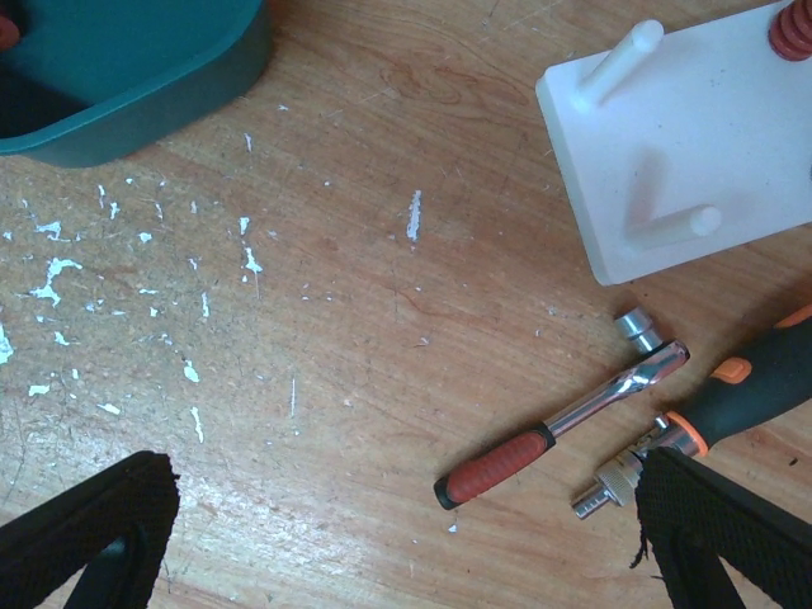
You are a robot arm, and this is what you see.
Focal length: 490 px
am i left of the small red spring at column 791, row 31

Yes

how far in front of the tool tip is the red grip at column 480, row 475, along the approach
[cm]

11.2 centimeters

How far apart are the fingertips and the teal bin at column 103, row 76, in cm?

26.8 centimeters

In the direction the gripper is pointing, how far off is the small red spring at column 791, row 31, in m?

0.224 meters

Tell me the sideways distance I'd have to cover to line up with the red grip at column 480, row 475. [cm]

Right 3.6 centimeters

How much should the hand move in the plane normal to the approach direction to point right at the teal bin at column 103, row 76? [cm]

Left 16.0 centimeters, then up 6.3 centimeters

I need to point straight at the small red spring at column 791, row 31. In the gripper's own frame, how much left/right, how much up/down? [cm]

Right 19.8 centimeters, then up 8.4 centimeters

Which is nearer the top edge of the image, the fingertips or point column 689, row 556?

The fingertips

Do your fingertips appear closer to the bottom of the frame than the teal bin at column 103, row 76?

Yes

